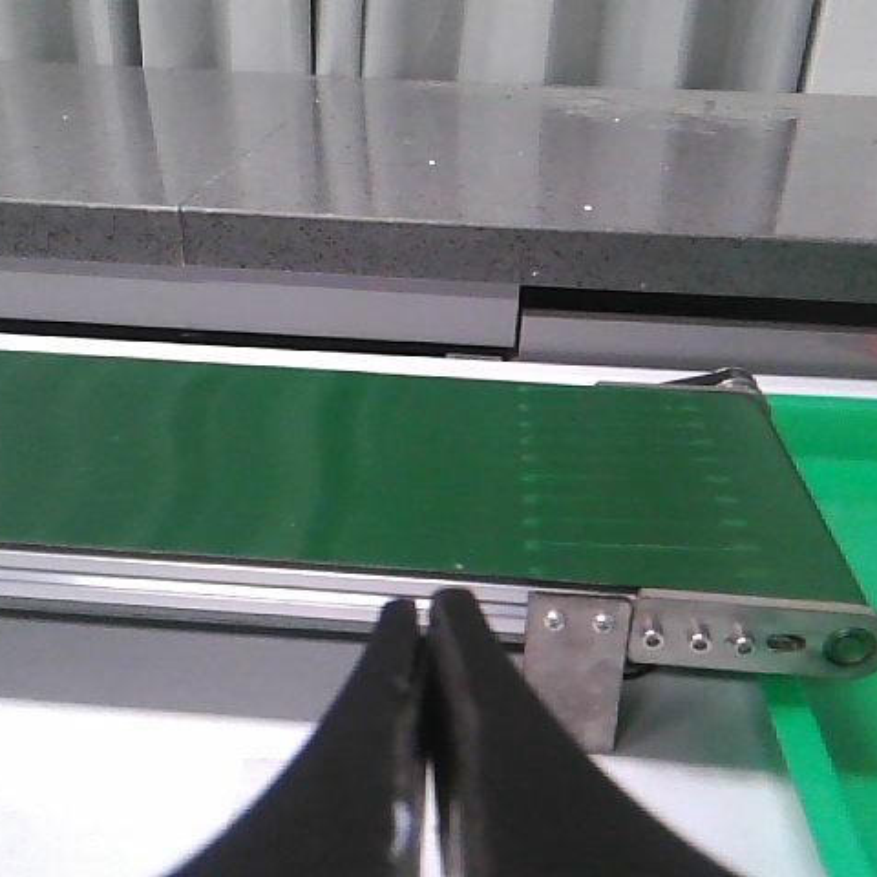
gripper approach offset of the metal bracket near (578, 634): 0.150 meters.
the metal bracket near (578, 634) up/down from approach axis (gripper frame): Down by 0.097 meters.
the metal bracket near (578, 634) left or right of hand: Right.
